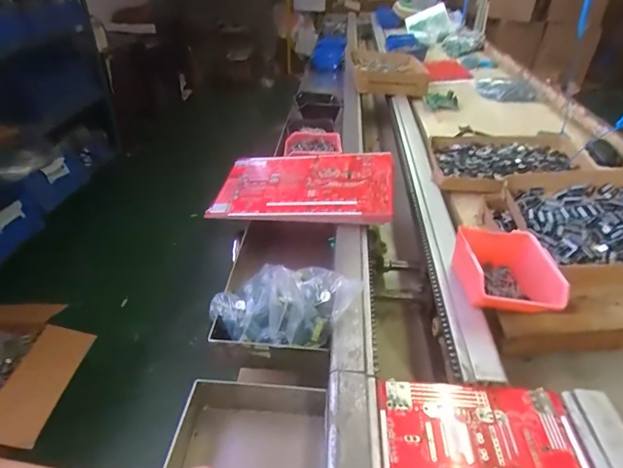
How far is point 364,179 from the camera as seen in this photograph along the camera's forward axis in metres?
0.749

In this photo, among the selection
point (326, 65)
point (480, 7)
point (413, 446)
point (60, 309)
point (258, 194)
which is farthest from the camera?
point (480, 7)

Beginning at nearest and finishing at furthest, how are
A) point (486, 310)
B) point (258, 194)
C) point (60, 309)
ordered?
point (486, 310)
point (258, 194)
point (60, 309)

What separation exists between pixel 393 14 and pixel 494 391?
2.100m

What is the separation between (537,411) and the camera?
443mm

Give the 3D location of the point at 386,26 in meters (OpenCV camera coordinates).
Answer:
(0.382, -1.057, 2.120)

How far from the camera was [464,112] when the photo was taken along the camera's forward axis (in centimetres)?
117.2

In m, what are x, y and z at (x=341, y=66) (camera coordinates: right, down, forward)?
(0.115, -0.640, 1.589)

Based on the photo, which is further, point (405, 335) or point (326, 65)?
point (326, 65)

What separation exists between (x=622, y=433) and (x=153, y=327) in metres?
1.409

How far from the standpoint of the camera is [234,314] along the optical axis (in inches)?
21.28

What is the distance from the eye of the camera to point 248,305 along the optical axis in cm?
52.2

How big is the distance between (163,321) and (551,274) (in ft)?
4.429

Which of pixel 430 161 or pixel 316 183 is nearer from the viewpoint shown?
pixel 316 183

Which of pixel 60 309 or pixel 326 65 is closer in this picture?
pixel 60 309

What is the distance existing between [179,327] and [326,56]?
1.125m

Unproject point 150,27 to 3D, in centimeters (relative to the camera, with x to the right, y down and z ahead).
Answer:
(-92.6, -118.7, 239.1)

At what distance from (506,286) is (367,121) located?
0.977 m

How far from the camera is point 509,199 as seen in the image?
2.319 ft

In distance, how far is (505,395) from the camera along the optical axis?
45.8 centimetres

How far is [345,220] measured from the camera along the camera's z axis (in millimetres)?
695

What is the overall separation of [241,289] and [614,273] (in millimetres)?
550

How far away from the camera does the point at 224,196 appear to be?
29.87 inches
